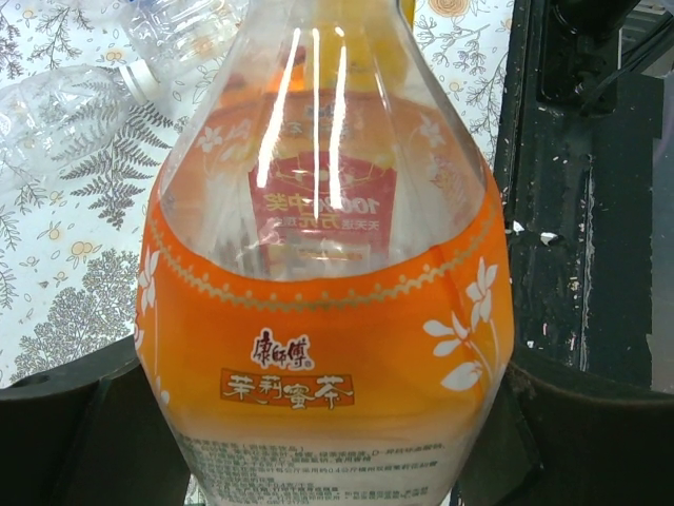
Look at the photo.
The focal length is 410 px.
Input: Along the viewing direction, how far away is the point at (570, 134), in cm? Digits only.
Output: 37.2
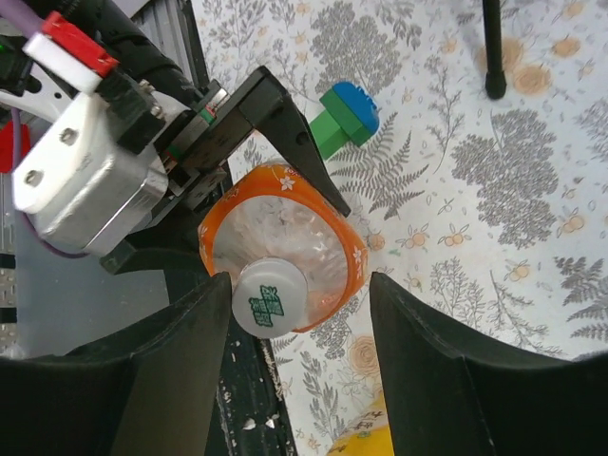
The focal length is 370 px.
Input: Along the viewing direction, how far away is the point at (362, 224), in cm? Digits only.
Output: 40.4
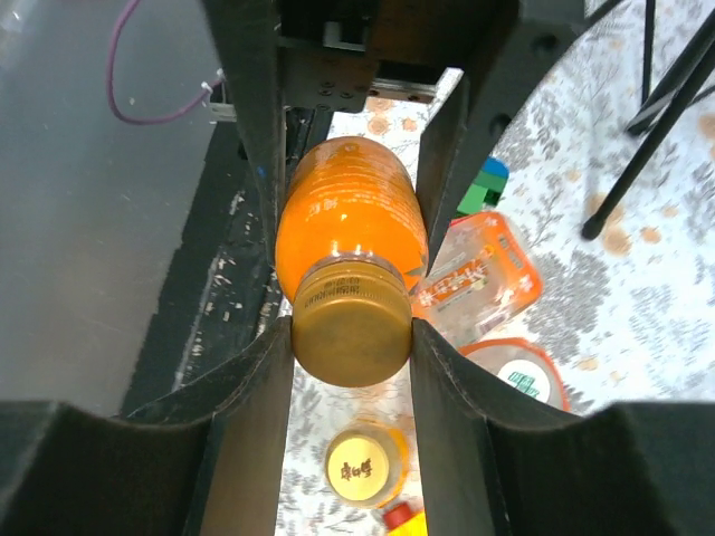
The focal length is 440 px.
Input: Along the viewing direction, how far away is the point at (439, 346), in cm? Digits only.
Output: 11.5
